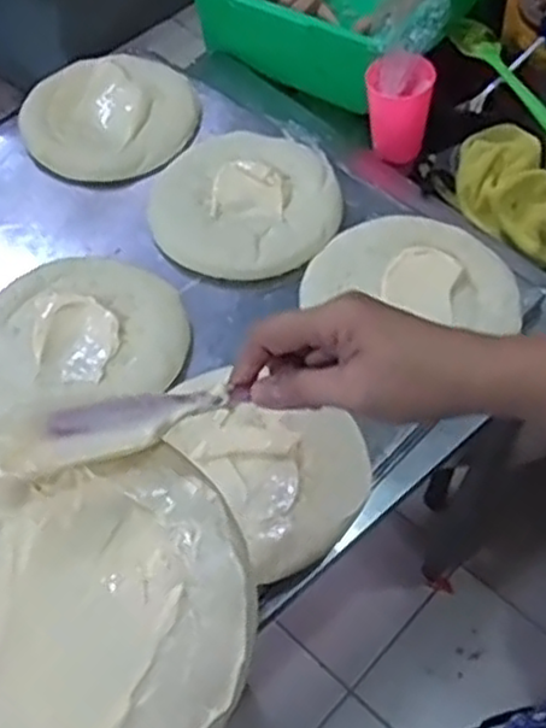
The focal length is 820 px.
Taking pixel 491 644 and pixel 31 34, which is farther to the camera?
pixel 31 34

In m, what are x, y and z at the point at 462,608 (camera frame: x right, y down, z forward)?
(0.336, 0.434, 1.480)

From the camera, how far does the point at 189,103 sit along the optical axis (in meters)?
0.97

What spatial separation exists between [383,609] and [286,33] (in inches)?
38.03

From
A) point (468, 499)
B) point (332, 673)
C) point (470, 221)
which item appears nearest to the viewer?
point (470, 221)

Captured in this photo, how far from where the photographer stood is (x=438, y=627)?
1.46 metres

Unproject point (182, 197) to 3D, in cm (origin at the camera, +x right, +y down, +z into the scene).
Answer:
(-9.7, -17.9, 87.9)

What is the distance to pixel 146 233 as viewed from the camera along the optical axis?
86.5cm

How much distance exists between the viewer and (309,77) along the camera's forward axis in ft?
3.47

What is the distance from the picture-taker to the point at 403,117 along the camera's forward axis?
93.4 cm

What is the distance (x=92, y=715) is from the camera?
360 mm

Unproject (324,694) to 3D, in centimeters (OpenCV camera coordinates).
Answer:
(8.6, 54.9, 137.0)

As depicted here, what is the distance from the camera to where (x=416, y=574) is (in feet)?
4.91

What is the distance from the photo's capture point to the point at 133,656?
1.227 ft

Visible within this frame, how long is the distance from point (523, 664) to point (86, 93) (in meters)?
1.16

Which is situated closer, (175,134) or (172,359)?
(172,359)

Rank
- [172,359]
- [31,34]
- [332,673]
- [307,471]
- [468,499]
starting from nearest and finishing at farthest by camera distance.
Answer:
[307,471]
[172,359]
[332,673]
[468,499]
[31,34]

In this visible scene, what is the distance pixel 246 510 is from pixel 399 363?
298mm

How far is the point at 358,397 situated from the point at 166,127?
63.3cm

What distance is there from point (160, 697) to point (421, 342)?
0.685 feet

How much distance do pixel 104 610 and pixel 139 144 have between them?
678mm

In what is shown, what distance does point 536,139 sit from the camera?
3.114 feet
